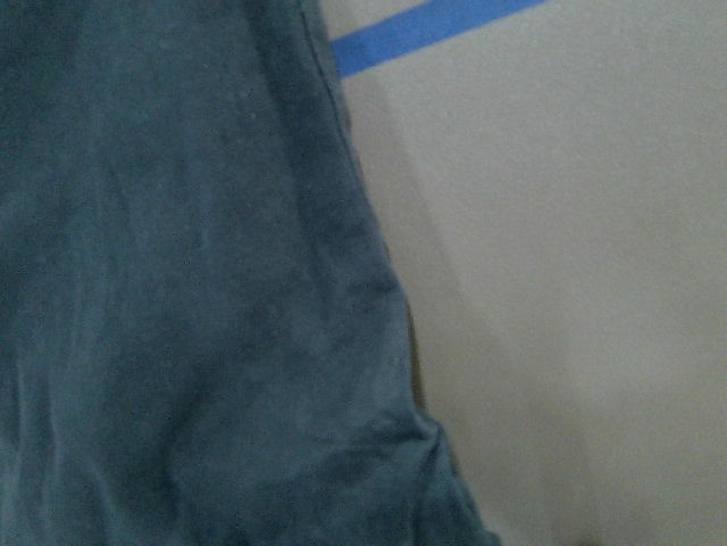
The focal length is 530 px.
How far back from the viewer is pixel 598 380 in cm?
13.4

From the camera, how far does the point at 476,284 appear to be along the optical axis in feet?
0.46

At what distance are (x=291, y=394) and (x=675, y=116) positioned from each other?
126 mm

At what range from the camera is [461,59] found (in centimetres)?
13.3

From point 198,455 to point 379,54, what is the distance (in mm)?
136

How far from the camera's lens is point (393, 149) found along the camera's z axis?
0.14 m

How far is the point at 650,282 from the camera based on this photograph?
0.416ft

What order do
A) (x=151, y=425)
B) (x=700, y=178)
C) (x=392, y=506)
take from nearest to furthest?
(x=700, y=178)
(x=392, y=506)
(x=151, y=425)

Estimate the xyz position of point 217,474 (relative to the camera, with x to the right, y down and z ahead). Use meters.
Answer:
(-0.048, 0.066, 0.170)

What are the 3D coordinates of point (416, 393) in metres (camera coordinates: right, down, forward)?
(0.015, 0.035, 0.150)

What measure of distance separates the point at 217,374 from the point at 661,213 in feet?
0.44

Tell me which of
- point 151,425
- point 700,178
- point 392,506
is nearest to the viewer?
point 700,178

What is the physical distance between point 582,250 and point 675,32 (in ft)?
0.17

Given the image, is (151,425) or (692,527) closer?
(692,527)

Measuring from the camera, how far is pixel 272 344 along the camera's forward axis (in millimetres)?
162

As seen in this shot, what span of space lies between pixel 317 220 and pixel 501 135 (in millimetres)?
55

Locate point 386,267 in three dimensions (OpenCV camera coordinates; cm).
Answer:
(0.6, -0.1, 14.6)

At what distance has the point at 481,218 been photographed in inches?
5.42

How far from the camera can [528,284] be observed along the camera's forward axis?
13.6cm

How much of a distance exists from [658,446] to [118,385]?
0.16 meters

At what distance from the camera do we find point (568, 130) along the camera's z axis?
0.13m

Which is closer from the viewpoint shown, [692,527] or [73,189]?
[692,527]

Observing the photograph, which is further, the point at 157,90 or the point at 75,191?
the point at 75,191
